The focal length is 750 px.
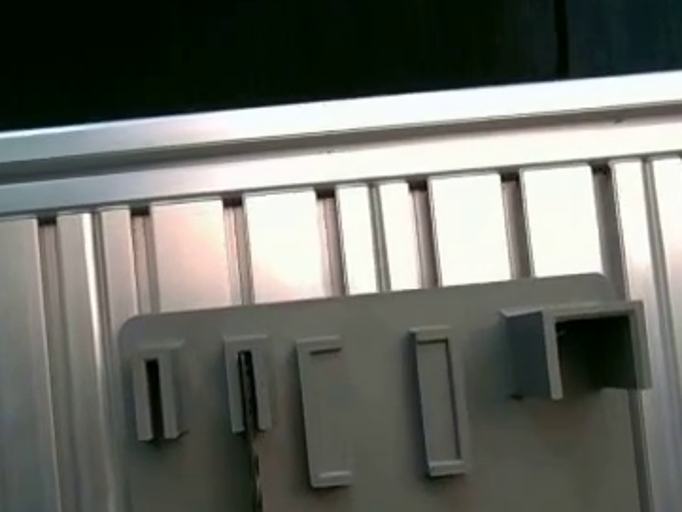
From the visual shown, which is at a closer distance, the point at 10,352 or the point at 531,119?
the point at 10,352

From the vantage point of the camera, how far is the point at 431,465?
0.296 metres

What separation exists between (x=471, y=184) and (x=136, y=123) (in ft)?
0.474

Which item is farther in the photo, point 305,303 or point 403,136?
point 403,136

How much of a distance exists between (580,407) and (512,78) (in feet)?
3.256

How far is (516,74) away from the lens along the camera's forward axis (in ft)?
4.060

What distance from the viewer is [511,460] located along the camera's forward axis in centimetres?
31.1

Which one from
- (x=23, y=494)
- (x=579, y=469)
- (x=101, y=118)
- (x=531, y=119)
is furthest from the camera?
(x=101, y=118)

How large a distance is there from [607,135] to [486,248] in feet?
0.239

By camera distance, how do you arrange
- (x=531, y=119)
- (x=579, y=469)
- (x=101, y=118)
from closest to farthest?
(x=579, y=469) < (x=531, y=119) < (x=101, y=118)

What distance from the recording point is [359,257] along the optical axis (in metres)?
0.321

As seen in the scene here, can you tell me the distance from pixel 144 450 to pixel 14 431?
5.6 centimetres

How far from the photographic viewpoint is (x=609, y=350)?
0.302 metres

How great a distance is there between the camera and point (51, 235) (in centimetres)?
31.0

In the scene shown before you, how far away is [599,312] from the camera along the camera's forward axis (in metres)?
0.285

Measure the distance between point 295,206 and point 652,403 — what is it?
0.568ft

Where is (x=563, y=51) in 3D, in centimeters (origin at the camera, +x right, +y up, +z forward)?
(34.7, 31.7, 125.0)

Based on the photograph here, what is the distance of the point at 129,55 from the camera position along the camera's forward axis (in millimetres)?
1168

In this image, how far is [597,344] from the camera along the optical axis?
310mm

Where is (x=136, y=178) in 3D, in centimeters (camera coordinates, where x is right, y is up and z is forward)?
(-8.7, 3.3, 31.5)

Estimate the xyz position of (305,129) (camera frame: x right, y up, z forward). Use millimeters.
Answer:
(-16, 53, 325)

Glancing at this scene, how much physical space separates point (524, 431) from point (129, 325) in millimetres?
169
